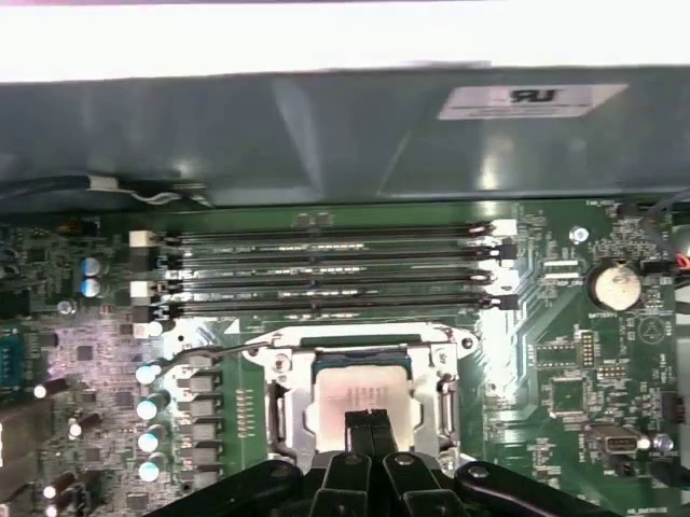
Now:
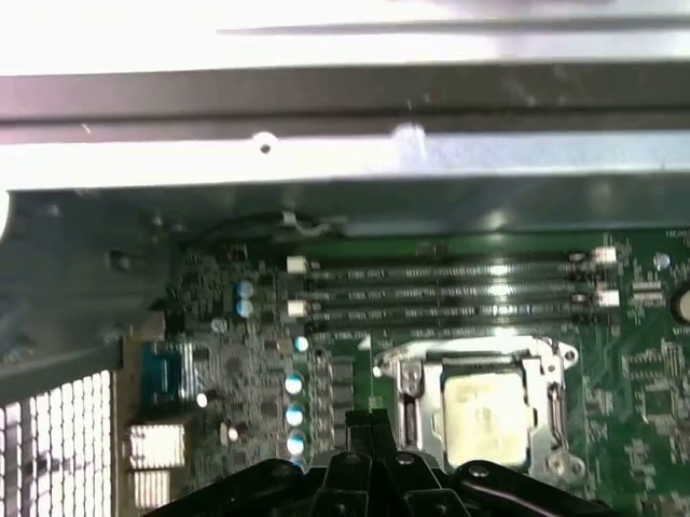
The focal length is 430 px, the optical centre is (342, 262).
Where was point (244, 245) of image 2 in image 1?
[96, 216]
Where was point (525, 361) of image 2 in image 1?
[413, 349]
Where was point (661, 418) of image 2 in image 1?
[570, 413]
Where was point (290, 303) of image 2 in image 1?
[133, 283]
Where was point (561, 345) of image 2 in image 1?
[456, 331]
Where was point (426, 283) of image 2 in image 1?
[301, 260]
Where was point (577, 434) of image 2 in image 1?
[472, 432]
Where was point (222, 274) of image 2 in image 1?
[72, 249]
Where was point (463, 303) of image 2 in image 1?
[344, 282]
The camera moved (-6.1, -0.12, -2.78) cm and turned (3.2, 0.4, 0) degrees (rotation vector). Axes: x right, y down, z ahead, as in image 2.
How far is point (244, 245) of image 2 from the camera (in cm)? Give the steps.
Match in image 1: (96, 216)
Lens distortion: small
With the camera's turn undone = (96, 216) rotated by (-3.2, -0.4, 0) degrees = (93, 240)
Shift in x = 93 - 244 = -151 px
Pixels from centre = 93 - 342 = -249 px
Depth = (focal length * move right - pixels from centre * move ahead) / shift = (430 * (-6.1) - (-249) * (-2.78)) / (-151) = (-2623 - 692.22) / (-151) = -3315.22 / (-151) = 22.0 cm
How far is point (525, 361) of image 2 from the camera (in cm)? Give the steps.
Match in image 1: (413, 349)
Lens distortion: small
With the camera's turn undone = (413, 349) rotated by (-3.2, -0.4, 0) degrees = (411, 374)
Shift in x = 411 - 525 = -114 px
Pixels from centre = 411 - 342 = 69 px
Depth = (focal length * move right - pixels from centre * move ahead) / shift = (430 * (-6.1) - 69 * (-2.78)) / (-114) = (-2623 - (-191.82)) / (-114) = -2431.18 / (-114) = 21.3 cm
